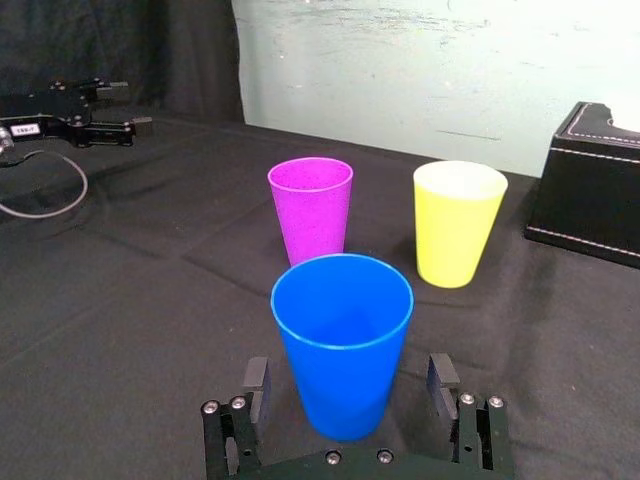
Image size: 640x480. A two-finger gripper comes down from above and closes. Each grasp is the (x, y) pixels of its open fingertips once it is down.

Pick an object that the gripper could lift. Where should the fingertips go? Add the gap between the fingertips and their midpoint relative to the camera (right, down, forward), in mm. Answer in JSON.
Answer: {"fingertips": [[255, 341], [429, 340]], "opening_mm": 85, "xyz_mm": [9, 46, 193]}

